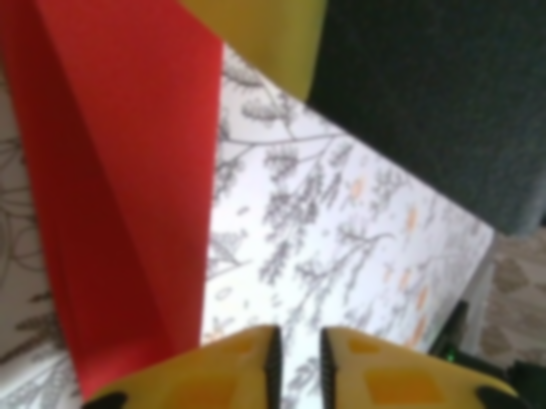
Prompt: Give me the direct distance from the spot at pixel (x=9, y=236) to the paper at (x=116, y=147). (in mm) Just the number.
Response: 27

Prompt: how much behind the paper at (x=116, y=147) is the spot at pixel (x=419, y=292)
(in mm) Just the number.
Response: 242

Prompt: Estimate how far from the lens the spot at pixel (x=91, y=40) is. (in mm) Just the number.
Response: 82

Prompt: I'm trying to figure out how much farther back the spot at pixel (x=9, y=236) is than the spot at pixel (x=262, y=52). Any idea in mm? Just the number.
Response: 32

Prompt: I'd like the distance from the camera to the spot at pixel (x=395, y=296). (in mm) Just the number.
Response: 286

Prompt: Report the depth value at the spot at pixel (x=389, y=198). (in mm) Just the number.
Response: 231

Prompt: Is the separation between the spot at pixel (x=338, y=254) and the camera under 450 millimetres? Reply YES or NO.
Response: YES

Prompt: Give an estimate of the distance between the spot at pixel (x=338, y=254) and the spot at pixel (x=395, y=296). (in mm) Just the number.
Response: 111

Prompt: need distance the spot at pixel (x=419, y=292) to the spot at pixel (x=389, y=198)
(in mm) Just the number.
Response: 137

